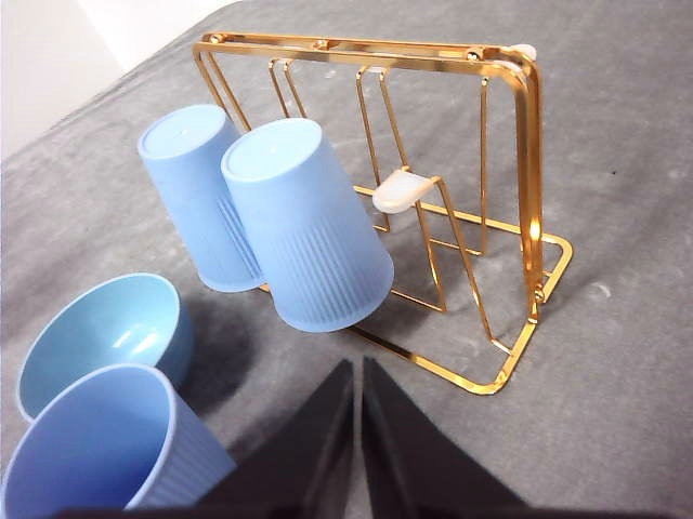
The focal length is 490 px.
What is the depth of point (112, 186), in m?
0.595
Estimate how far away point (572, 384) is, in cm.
27.4
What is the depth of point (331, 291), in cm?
28.1
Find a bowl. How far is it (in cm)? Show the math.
Position in the image: (131, 319)
Edges: (25, 360), (190, 321)
Span in pixels = sqrt((190 - 25)^2 + (360 - 321)^2) = 170 px
Real span: about 11.8 cm
Distance from the camera = focal length * real span / span in pixels = 490 * 11.8 / 170 = 34.0 cm
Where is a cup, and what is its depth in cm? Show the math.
Position in the image: (326, 264)
Edges: (255, 128), (353, 323)
Span in pixels = sqrt((353 - 255)^2 + (323 - 128)^2) = 218 px
Real span: about 12.6 cm
Distance from the camera = focal length * real span / span in pixels = 490 * 12.6 / 218 = 28.3 cm
